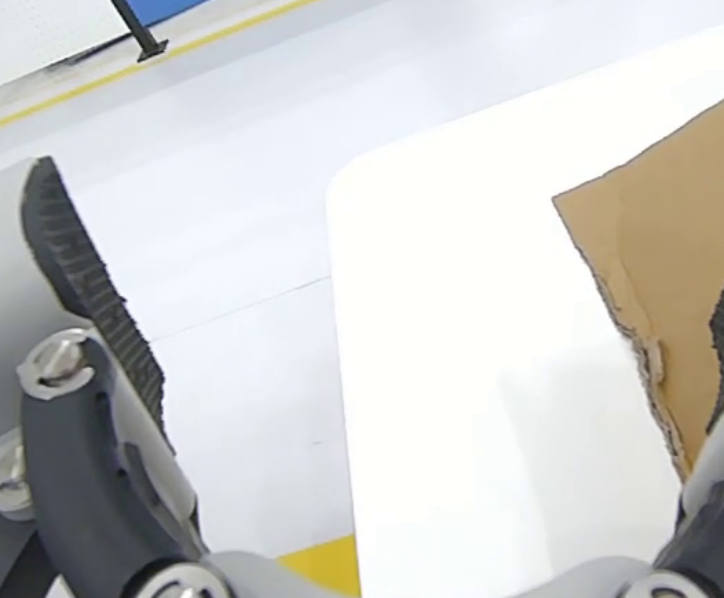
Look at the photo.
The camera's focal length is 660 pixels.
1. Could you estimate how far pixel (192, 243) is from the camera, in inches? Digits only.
74.3
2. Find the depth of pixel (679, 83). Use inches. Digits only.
19.0
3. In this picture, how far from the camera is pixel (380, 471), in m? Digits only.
0.376
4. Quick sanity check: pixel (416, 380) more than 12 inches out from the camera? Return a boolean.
True
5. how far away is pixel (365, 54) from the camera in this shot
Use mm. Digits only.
2223
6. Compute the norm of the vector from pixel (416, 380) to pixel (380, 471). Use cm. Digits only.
5.7
